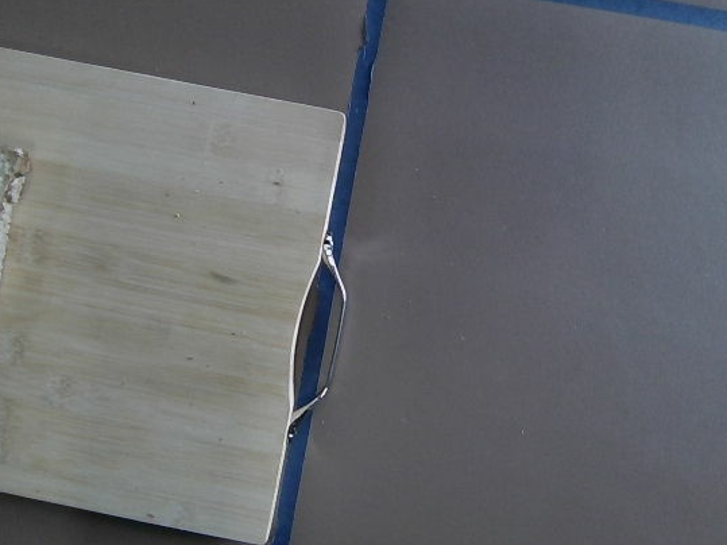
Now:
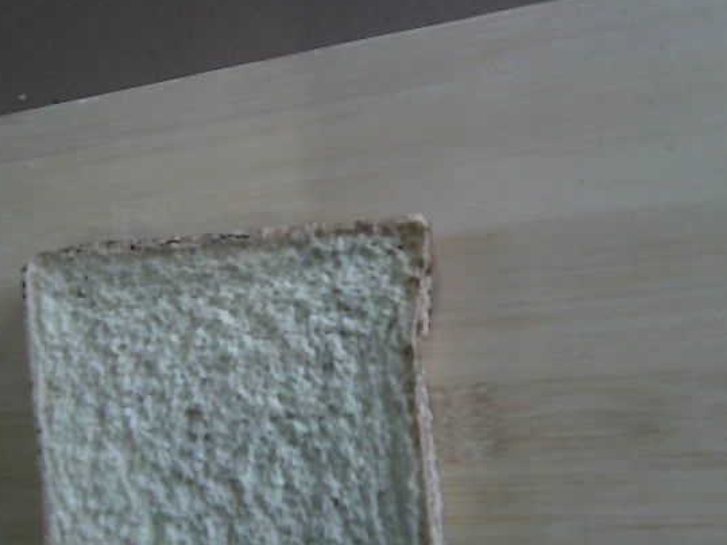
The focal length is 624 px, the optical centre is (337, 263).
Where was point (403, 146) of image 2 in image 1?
[36, 112]
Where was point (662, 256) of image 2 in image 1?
[127, 198]
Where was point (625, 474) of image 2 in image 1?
[87, 282]
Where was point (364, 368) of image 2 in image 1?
out of view
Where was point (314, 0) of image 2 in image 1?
[18, 18]
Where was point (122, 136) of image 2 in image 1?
out of view
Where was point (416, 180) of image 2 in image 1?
[36, 130]
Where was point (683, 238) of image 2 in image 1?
[137, 192]
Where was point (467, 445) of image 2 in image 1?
[26, 256]
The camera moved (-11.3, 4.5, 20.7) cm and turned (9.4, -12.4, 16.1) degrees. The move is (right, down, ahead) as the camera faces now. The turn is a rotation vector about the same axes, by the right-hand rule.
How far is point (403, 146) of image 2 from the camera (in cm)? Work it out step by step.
Same point in image 1: (36, 112)
Lens distortion: small
With the camera's turn undone = (36, 112) rotated by (-9.4, 12.4, -16.1) degrees = (178, 286)
Shift in x = 178 - 403 = -225 px
Pixels from centre = 178 - 337 = -159 px
Depth = (focal length × move right - pixels from centre × move ahead) / shift = (624 × (-11.3) - (-159) × 20.7) / (-225) = (-7051.2 - (-3291.3)) / (-225) = -3759.9 / (-225) = 16.7 cm
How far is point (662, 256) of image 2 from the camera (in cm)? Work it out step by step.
Same point in image 1: (127, 198)
Lens distortion: small
With the camera's turn undone = (127, 198) rotated by (-9.4, 12.4, -16.1) degrees = (272, 340)
Shift in x = 272 - 662 = -390 px
Pixels from centre = 272 - 337 = -65 px
Depth = (focal length × move right - pixels from centre × move ahead) / shift = (624 × (-11.3) - (-65) × 20.7) / (-390) = (-7051.2 - (-1345.5)) / (-390) = -5705.7 / (-390) = 14.6 cm
